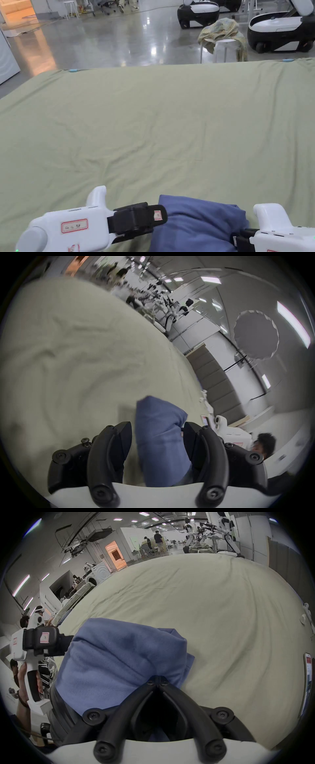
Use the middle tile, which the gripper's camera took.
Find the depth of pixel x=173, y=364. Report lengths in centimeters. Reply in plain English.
The distance between the lens and pixel x=173, y=364 is 59.0 centimeters.
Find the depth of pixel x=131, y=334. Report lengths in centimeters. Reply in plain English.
The distance between the lens and pixel x=131, y=334 is 34.1 centimeters.
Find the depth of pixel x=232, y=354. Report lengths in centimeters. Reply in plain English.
The distance between the lens and pixel x=232, y=354 is 559.8 centimeters.
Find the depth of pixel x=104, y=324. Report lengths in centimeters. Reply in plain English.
The distance between the lens and pixel x=104, y=324 is 23.2 centimeters.
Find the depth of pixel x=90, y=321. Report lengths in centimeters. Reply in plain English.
The distance between the lens and pixel x=90, y=321 is 18.9 centimeters.
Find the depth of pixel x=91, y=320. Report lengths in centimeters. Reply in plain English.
The distance between the lens and pixel x=91, y=320 is 19.2 centimeters.
